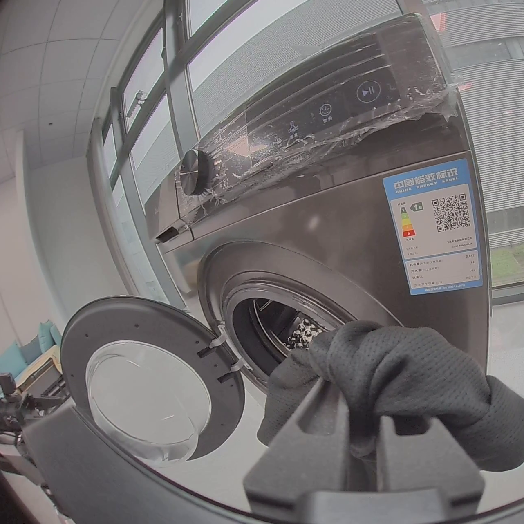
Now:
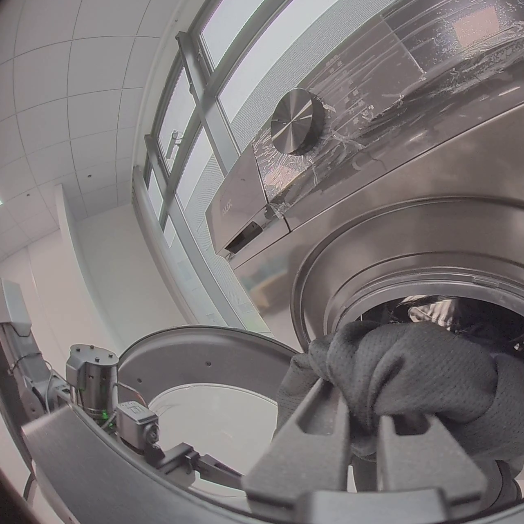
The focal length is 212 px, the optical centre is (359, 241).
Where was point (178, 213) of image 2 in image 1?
[129, 174]
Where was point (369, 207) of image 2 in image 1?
[233, 238]
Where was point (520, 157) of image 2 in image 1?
[308, 230]
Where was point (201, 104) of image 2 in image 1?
[169, 70]
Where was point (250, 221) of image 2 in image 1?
[170, 225]
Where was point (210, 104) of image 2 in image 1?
[178, 71]
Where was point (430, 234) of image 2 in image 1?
[269, 262]
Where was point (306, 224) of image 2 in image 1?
[203, 237]
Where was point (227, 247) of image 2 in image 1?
[157, 238]
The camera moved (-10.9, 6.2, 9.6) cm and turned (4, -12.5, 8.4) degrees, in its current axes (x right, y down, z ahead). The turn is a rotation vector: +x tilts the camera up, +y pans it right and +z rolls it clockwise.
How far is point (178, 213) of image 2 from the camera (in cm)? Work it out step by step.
In image 1: (129, 174)
Lens distortion: too large to triangulate
Depth ≈ 212.7 cm
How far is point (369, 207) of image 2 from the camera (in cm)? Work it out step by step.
In image 1: (233, 238)
Lens distortion: too large to triangulate
Depth ≈ 17.6 cm
